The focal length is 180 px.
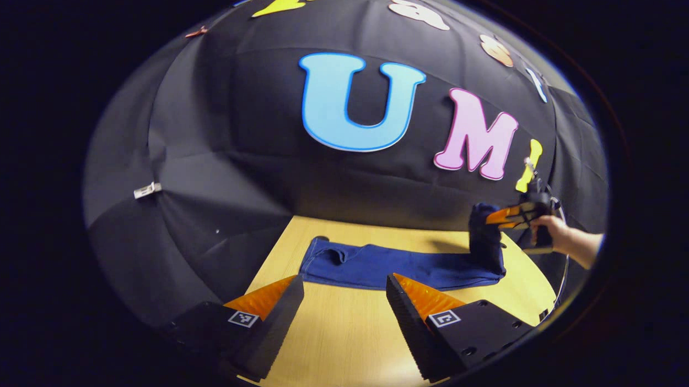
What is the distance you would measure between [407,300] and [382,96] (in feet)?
1.527

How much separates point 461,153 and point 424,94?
0.235 meters

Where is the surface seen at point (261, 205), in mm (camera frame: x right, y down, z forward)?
(-287, 47, 562)

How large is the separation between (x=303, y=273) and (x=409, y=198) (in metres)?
0.418

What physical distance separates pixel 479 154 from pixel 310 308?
2.288 feet

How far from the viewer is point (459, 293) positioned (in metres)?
0.344

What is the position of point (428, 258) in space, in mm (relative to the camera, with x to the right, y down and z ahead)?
(280, 245, 505)

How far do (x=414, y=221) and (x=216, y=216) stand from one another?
69.3 cm

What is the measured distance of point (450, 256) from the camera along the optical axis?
51.0 cm

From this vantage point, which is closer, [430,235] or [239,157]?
[239,157]

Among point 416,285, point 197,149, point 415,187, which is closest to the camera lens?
point 416,285

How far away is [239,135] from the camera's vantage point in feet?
1.376

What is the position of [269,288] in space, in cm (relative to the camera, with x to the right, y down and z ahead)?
(-5.8, 8.4, 10.9)

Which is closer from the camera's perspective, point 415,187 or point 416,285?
point 416,285

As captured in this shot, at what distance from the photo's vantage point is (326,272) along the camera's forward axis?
1.401 feet

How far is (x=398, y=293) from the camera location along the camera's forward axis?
0.353 ft

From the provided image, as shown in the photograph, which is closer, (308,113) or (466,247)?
(308,113)

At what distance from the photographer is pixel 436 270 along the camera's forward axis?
44.4 centimetres

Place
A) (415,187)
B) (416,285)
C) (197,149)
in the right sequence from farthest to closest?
(415,187) → (197,149) → (416,285)

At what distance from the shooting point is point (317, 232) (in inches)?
23.82

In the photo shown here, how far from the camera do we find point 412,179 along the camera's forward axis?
516 millimetres

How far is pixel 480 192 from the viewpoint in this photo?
0.523 metres

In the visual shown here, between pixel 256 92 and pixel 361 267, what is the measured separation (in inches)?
24.59
